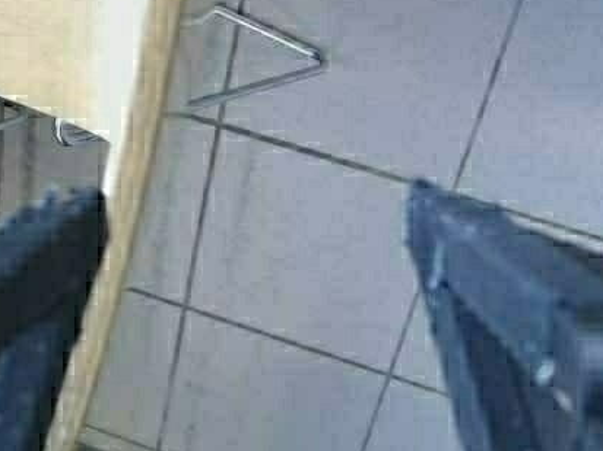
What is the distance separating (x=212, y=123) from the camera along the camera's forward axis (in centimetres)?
105.7

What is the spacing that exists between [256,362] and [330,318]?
0.128m

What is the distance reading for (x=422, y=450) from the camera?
125.7 cm

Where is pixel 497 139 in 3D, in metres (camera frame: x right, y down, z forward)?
(0.208, -0.092, 1.003)

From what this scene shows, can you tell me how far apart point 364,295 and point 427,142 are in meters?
0.220

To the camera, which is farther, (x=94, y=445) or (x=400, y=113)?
(x=94, y=445)

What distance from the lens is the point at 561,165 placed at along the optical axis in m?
1.007

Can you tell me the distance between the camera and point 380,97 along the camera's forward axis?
1.002m

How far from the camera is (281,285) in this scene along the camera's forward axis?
115.8cm

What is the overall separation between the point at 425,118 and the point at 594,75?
17.8cm

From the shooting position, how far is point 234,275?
1163 mm

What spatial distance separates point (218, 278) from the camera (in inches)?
46.10

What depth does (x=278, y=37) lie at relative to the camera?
98.5 cm

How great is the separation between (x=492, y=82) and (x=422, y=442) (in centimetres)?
51.5

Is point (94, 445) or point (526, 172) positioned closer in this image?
point (526, 172)

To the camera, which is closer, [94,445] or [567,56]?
[567,56]

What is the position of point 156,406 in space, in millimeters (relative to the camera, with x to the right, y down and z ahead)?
(-197, 247, 1311)

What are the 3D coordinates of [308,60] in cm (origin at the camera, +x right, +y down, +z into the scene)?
(0.8, -17.6, 99.7)

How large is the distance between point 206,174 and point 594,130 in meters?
0.432

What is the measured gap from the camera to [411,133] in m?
1.018

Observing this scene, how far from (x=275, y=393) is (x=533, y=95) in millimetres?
529
